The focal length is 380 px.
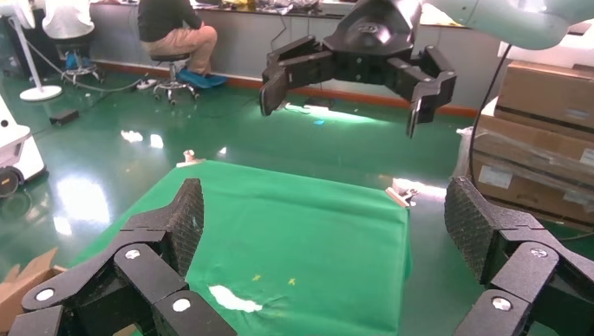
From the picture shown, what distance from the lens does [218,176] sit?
913 millimetres

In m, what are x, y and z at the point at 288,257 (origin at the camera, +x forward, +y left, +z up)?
(0.707, 0.016, -0.168)

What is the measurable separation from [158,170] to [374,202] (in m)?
1.518

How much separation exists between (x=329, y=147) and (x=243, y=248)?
162.6 centimetres

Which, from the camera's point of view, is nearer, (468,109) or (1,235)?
(1,235)

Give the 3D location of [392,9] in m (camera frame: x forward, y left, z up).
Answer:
(0.354, -0.090, 0.149)

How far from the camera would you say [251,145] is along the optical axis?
2.302 meters

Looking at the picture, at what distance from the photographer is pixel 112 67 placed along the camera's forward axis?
135.01 inches

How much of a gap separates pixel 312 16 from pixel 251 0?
52.8cm

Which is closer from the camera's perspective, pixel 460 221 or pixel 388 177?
pixel 460 221

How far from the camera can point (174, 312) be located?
0.276ft

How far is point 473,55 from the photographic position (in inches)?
97.56

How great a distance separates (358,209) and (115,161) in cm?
171.5

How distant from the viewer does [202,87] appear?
302.8 cm

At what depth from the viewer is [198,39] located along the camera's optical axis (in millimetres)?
2782

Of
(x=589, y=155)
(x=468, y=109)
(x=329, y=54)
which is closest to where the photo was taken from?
(x=329, y=54)

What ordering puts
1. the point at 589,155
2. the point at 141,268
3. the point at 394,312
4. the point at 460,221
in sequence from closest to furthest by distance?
the point at 141,268, the point at 460,221, the point at 394,312, the point at 589,155

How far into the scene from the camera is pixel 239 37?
9.742 ft

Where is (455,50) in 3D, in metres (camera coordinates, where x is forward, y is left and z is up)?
(2.506, -1.063, 0.787)

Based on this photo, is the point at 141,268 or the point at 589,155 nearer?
the point at 141,268

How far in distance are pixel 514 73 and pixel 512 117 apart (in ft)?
0.655

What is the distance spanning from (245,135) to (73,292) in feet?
7.650

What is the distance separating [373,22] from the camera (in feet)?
1.130
